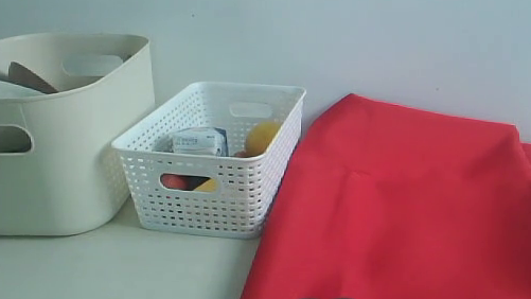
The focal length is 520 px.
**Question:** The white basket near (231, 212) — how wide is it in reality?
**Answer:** About 167 millimetres

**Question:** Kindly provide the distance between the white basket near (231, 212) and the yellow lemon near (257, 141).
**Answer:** About 133 millimetres

